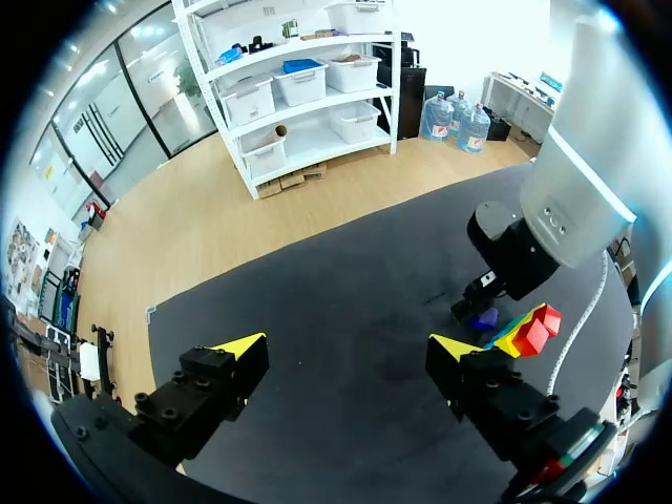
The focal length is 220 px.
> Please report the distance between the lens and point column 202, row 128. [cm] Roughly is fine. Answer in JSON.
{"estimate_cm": 200}
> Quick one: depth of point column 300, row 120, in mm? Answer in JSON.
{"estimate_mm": 1499}
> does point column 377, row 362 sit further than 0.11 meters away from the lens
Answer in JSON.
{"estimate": true}
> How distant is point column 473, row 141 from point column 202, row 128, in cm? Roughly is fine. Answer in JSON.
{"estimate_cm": 300}
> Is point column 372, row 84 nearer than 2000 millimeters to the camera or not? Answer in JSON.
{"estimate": true}
